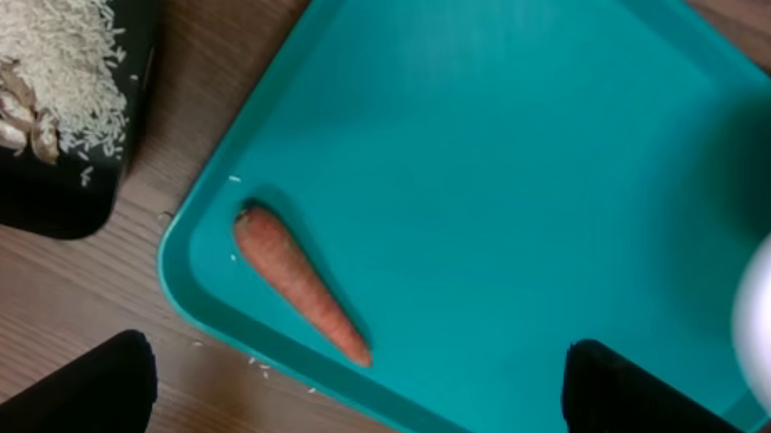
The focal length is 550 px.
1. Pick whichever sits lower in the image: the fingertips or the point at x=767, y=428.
the point at x=767, y=428
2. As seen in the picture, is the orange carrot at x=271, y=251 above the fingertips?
yes
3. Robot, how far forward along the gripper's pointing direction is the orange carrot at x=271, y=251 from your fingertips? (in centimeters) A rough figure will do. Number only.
17
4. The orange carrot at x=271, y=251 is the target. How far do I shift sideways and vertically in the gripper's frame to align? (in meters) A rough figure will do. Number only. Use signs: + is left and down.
[0.05, 0.10]
